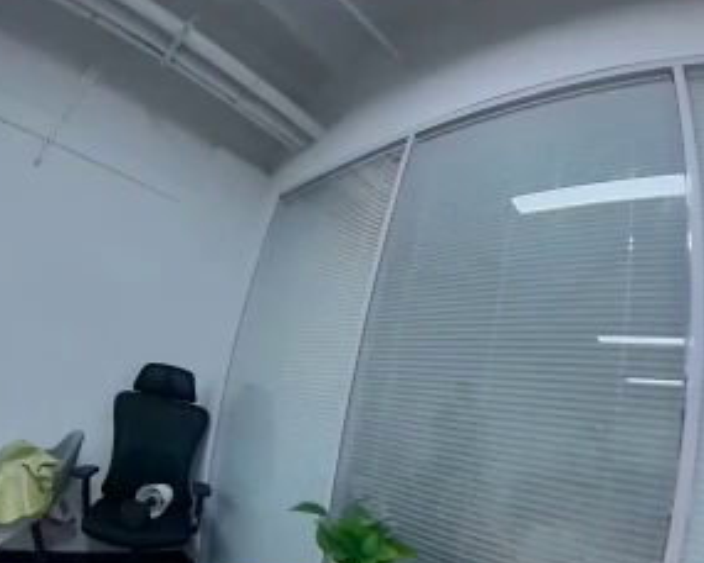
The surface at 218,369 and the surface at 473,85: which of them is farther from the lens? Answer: The surface at 218,369
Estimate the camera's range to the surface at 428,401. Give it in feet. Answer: About 3.5 ft
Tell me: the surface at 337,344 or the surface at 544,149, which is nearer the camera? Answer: The surface at 544,149
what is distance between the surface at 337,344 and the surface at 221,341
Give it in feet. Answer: About 3.7 ft
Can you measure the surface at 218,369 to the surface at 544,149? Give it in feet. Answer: About 6.8 ft
